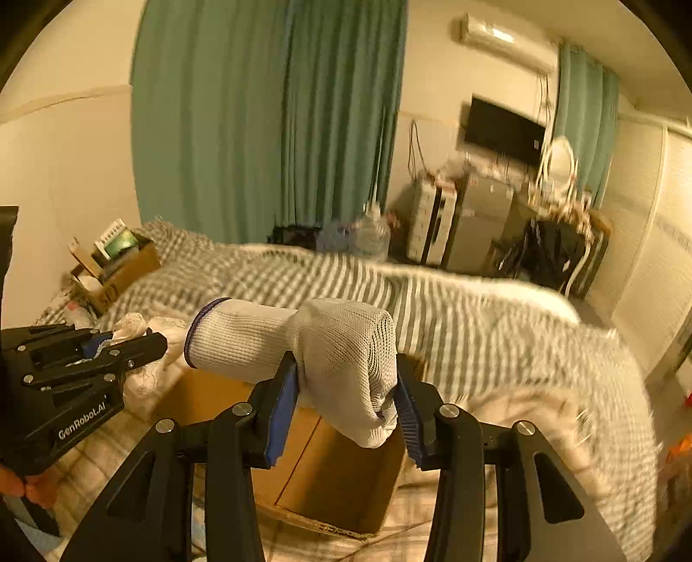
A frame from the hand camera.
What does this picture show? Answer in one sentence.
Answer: A gripper holds a white knit glove above an open cardboard box on a bed, with a second gripper at the left and green curtains and a wall-mounted TV in the background.
Where along the depth axis is the surface at column 424, row 218, counting from the camera?
Answer: 1.77 metres
Is the surface at column 321, row 211 in front of the white knit glove located at column 329, row 350, as seen from the camera?
Answer: No
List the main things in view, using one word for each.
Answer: Glove, gripper, box, bed, curtains, television, suitcase, mirror
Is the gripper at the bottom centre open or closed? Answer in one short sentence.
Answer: It is partly open, with its jaws closed around a white knit glove.
Please compute the straight-line distance between the white knit glove located at column 329, row 350 and the surface at column 337, row 231.
Answer: 1.89 metres
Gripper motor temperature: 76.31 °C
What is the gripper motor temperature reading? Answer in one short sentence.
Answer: The gripper motor temperature is 76.31 °C.
I'd like to know which is nearer the camera: the surface at column 557, row 373 or the surface at column 504, row 200.
Answer: The surface at column 557, row 373
